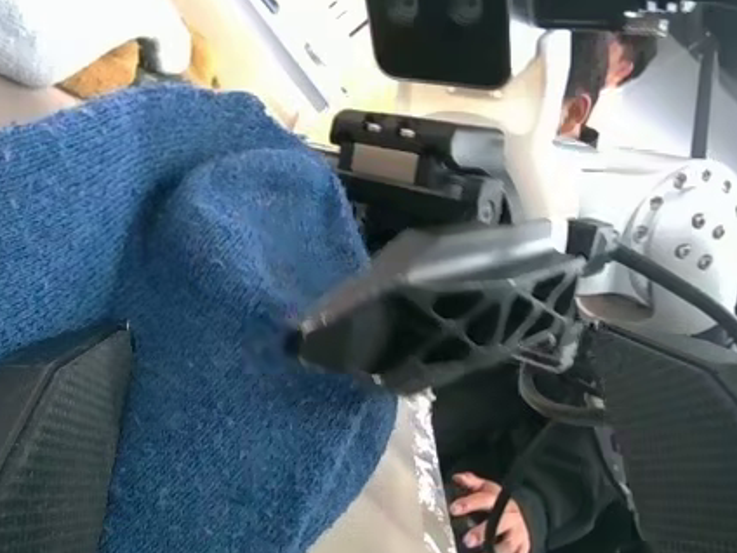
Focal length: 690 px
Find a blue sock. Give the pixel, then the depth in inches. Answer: <143, 326>, 4.0 in
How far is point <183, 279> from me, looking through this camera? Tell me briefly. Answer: The depth is 4.1 in.
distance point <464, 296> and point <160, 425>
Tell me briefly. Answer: I'd say 2.0 in.
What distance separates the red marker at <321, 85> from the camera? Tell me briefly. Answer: No red marker in view, so I can't say.
